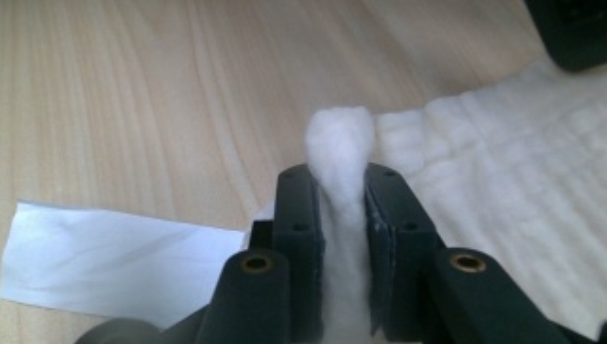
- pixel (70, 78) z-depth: 6 inches
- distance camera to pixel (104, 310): 4 inches
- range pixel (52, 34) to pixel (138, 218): 4 inches
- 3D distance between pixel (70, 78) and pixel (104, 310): 4 inches
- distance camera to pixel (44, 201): 5 inches
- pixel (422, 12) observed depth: 6 inches
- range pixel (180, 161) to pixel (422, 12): 4 inches
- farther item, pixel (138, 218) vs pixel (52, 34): pixel (52, 34)
